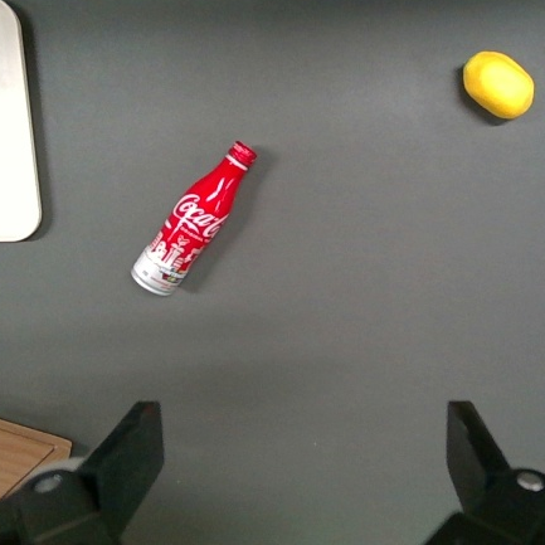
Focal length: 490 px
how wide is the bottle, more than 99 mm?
no
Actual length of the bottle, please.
Probably 196 mm.
